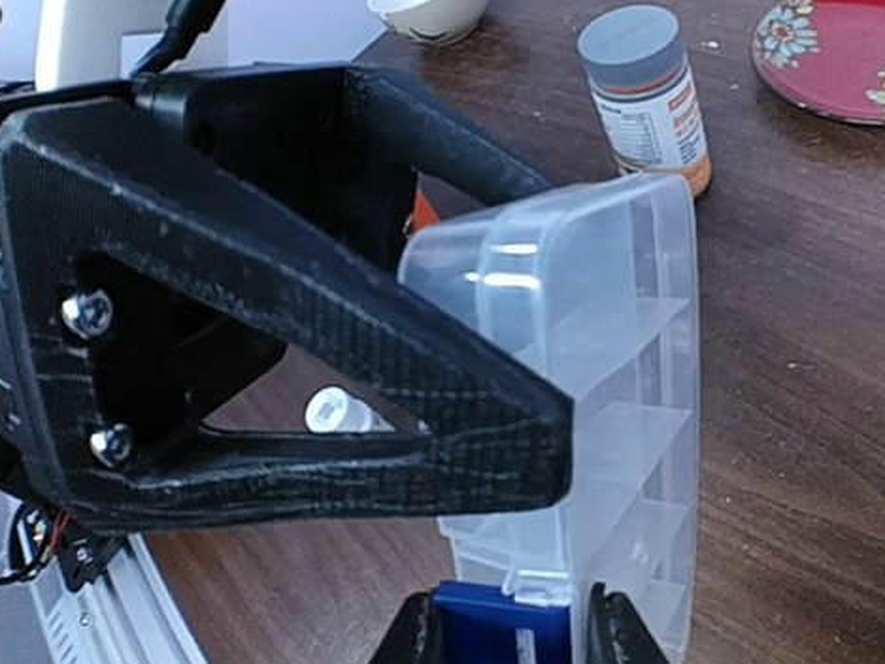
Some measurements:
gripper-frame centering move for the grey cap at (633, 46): 6 centimeters right / 7 centimeters up
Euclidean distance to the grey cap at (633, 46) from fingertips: 26 centimeters
